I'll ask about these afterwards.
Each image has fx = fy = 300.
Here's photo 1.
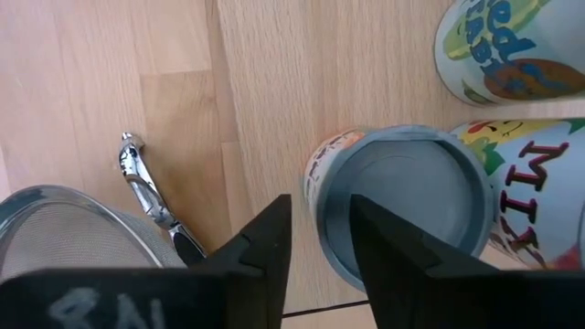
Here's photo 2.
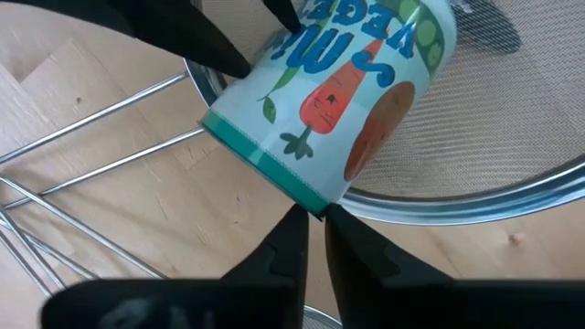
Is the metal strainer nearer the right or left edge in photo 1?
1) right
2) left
2)
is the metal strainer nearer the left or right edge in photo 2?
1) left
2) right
2)
